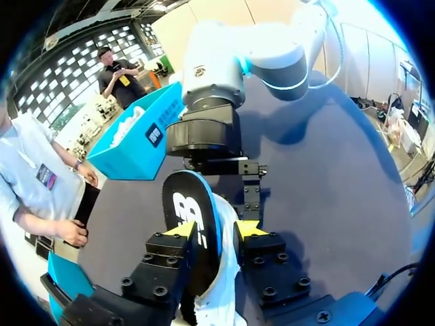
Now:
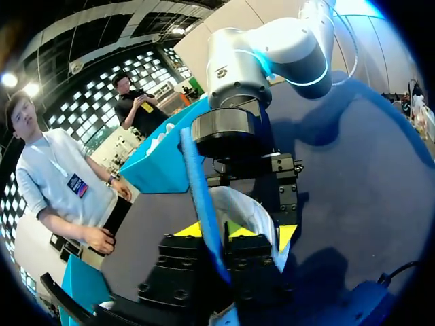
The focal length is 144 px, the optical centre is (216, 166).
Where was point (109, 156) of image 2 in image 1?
[74, 136]
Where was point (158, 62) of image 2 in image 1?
[133, 37]
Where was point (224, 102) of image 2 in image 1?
[198, 102]
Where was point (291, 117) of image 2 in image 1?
[260, 111]
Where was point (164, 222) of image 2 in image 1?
[134, 210]
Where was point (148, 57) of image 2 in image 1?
[123, 32]
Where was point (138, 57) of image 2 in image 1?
[113, 32]
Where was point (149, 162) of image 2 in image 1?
[119, 152]
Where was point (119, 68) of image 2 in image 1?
[92, 42]
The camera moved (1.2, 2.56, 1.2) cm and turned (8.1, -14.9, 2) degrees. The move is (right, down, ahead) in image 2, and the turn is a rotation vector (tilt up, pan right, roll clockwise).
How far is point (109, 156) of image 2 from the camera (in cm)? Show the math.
Same point in image 1: (74, 136)
Lens distortion: too large to triangulate
Estimated depth ≈ 558.1 cm
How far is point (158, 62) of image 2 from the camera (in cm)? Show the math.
Same point in image 1: (133, 37)
Lens distortion: too large to triangulate
Estimated depth ≈ 594.6 cm
